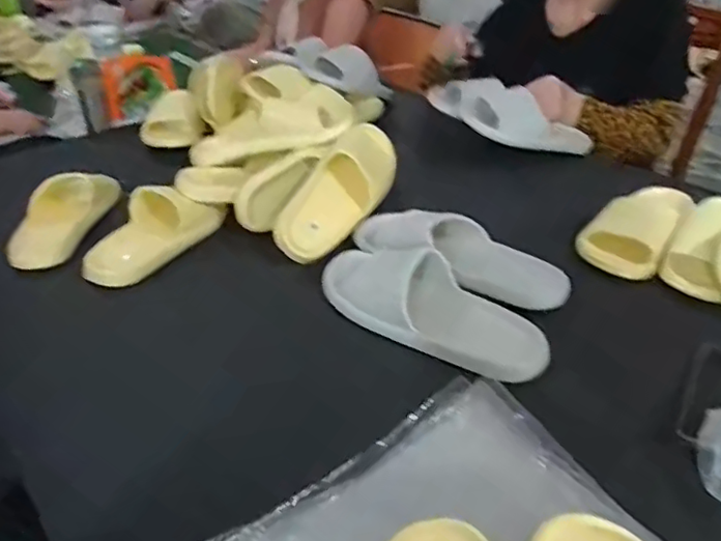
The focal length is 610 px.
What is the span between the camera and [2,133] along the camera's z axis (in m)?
1.42

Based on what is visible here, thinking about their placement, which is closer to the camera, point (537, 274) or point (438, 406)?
point (438, 406)

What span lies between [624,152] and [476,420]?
0.79 meters

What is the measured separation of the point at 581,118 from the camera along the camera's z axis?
45.00 inches

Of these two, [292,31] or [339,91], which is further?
[292,31]

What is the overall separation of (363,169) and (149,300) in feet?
1.15

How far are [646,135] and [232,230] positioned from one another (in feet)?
2.58

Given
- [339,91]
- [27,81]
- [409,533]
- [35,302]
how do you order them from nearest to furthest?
[409,533], [35,302], [339,91], [27,81]

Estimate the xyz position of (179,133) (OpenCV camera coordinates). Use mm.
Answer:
(-345, -262, 1173)

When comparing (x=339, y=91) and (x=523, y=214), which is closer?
(x=523, y=214)

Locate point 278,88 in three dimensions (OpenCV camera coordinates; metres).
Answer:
(-0.162, -0.359, 1.213)

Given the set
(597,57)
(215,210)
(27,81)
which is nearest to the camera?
(215,210)

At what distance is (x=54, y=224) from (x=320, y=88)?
56.2cm

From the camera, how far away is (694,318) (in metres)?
0.71

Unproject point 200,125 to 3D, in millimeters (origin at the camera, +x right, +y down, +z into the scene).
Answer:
(-306, -277, 1177)

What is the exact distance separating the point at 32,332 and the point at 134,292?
13.5 centimetres

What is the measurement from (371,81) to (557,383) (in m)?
0.82

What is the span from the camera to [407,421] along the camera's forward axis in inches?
21.90

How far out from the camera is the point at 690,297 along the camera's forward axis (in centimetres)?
74.2

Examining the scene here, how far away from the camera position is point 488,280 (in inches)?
29.52

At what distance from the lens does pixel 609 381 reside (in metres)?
0.70

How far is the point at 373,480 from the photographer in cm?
52.0

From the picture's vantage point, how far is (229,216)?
0.90 metres
